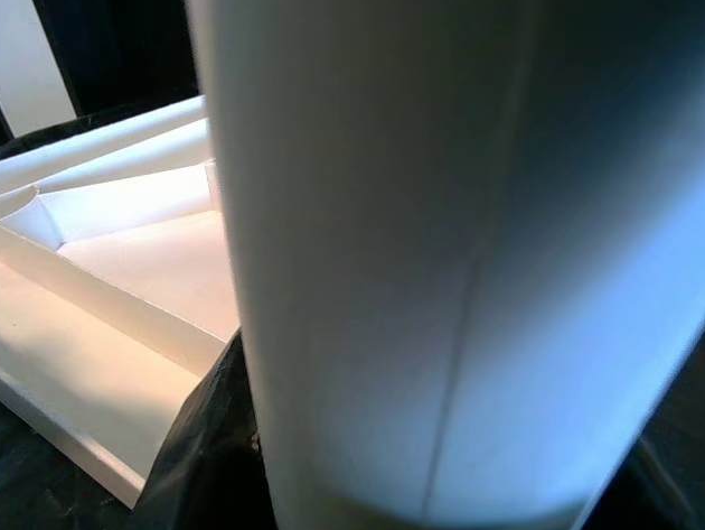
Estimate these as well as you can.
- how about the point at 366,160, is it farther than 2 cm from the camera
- yes
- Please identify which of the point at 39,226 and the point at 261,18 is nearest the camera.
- the point at 261,18
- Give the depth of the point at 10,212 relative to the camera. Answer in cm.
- 23.0 cm
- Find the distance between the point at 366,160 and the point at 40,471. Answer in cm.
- 15.9 cm
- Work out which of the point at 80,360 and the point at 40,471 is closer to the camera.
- the point at 40,471
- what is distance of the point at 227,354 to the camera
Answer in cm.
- 7.4 cm
